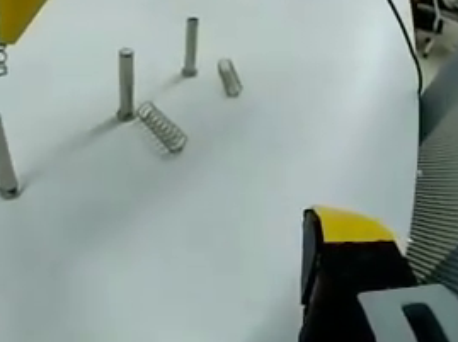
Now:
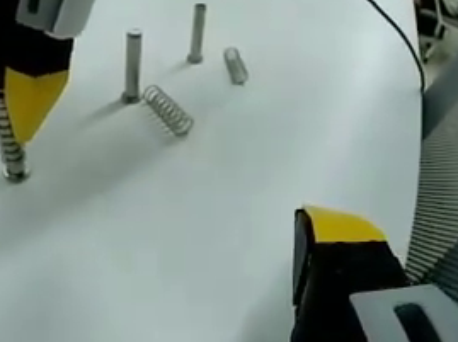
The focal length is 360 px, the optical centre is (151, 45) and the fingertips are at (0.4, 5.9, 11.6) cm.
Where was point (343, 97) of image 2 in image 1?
[342, 102]
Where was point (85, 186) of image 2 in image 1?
[82, 203]
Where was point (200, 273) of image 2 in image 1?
[199, 285]
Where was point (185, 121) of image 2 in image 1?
[179, 137]
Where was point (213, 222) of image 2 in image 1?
[211, 235]
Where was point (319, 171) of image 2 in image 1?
[316, 180]
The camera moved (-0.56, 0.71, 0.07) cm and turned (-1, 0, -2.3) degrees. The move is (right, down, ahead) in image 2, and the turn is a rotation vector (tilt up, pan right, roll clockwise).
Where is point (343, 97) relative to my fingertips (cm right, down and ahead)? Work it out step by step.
In image 1: (342, 102)
Lens distortion: too large to triangulate
Depth by eye ≈ 30.5 cm
Right of the camera ≈ 18.2 cm
Down from the camera ≈ 5.0 cm
Offset = (right, down, depth) − fingertips = (18.2, 5.0, 30.5) − (0.4, 5.9, 11.6) = (17.8, -0.9, 18.9) cm
Would closing now pinch that exact spot? no
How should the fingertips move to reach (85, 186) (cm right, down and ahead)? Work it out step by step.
In image 1: (82, 203)
Lens distortion: too large to triangulate
Depth by eye ≈ 19.8 cm
Right of the camera ≈ -3.9 cm
Down from the camera ≈ 8.3 cm
Offset = (right, down, depth) − fingertips = (-3.9, 8.3, 19.8) − (0.4, 5.9, 11.6) = (-4.3, 2.4, 8.2) cm
Would closing now pinch that exact spot? no
